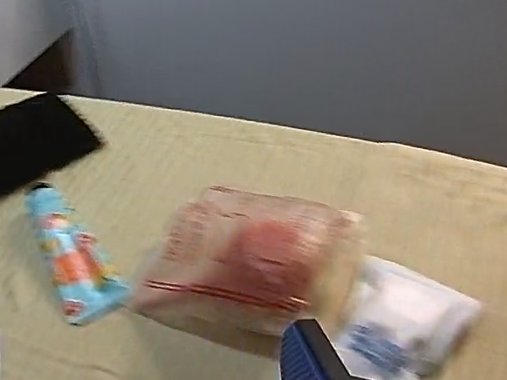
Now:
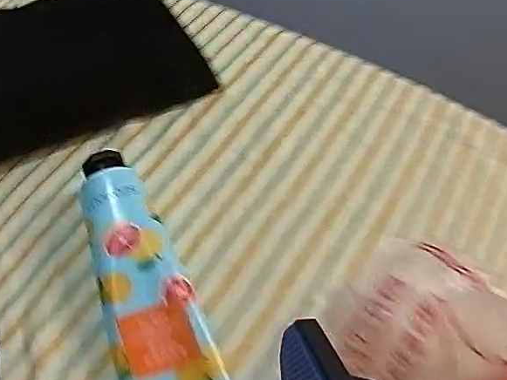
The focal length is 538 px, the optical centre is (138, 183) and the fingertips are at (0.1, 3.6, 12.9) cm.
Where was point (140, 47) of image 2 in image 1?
[55, 130]
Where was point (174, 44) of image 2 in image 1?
[73, 125]
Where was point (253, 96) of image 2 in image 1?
[125, 146]
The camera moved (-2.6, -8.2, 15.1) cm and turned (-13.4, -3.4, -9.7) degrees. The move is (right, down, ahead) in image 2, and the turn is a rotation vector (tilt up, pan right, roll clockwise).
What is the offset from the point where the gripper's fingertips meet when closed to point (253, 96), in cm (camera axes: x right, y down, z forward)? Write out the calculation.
Match in image 1: (125, 146)
Lens distortion: small
Without the rotation = (125, 146) rotated by (13.4, 3.4, 9.7) degrees = (175, 17)
Parallax in y = 17 - 96 = -79 px
Pixels from centre = 17 - 183 = -166 px
Depth = (focal length * move down - pixels from centre * move ahead) / parallax = (538 * (-8.2) - (-166) * 15.1) / (-79) = (-4411.6 - (-2506.6)) / (-79) = -1905 / (-79) = 24.1 cm
Right of the camera ≈ 5.3 cm
Down from the camera ≈ -4.0 cm
Offset = (right, down, depth) - fingertips = (5.3, -4.0, 24.1) - (0.1, 3.6, 12.9) = (5.2, -7.6, 11.2) cm
If I closed now, would that point be between the fingertips? no
